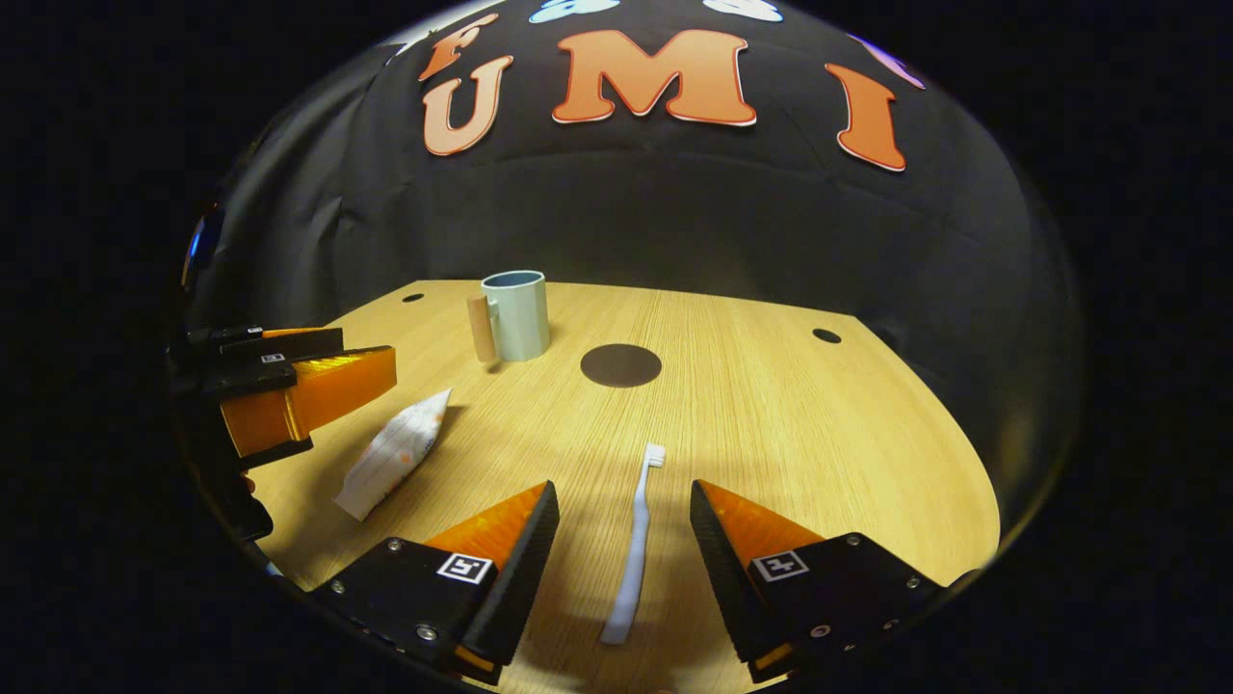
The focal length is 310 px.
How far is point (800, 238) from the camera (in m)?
0.45
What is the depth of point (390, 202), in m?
0.56
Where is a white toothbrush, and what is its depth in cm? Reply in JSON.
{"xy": [636, 540], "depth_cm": 15.8}
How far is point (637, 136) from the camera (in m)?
0.40
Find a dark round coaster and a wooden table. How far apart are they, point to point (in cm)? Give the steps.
Dark round coaster: pixel (619, 365), depth: about 34.9 cm
Wooden table: pixel (771, 414), depth: about 27.2 cm
Difference across the image: about 15.7 cm
Depth difference = 34.9 - 27.2 = 7.7 cm
Total distance = sqrt(difference across the image^2 + depth difference^2) = sqrt(15.7^2 + 7.7^2) = 17.5 cm
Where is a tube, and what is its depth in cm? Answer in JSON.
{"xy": [389, 453], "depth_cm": 17.8}
